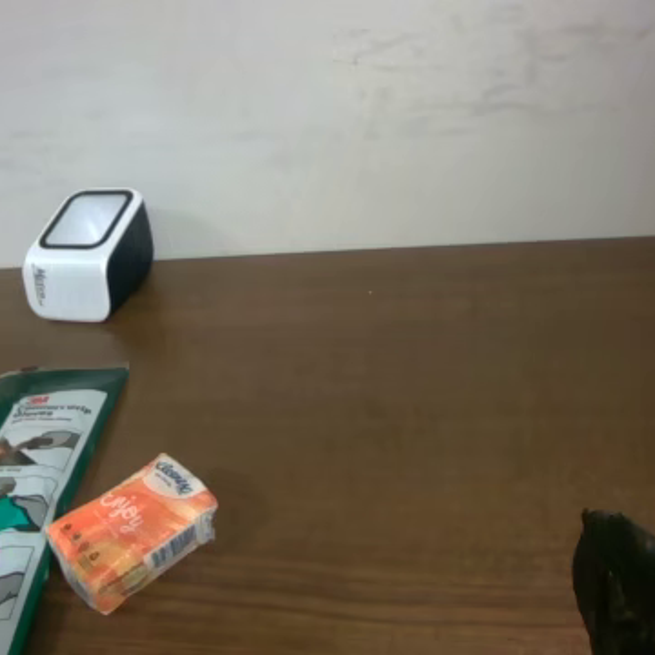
Operator: Tell me how far into the scene the orange packet sits, measured from the camera. In mm, please.
Robot: 282
Operator: What width must the gripper clear to close on the orange packet? In mm, please.
Robot: 49
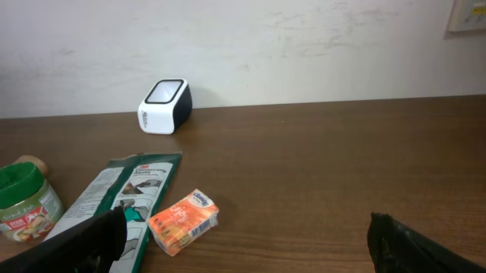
Operator: Tell me how far into the scene the orange packet sits, measured from the camera. In mm, please.
Robot: 282
